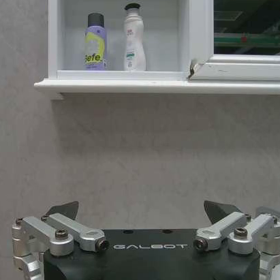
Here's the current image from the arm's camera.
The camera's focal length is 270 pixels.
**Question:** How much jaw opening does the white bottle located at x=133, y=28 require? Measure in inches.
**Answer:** 1.4 inches

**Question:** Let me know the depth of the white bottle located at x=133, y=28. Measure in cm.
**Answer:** 54.7 centimetres

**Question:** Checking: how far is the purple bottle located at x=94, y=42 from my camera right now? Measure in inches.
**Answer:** 21.1 inches

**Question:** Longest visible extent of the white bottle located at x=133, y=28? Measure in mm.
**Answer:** 139 millimetres

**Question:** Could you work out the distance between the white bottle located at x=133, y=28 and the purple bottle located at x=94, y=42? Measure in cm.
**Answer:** 8.7 centimetres

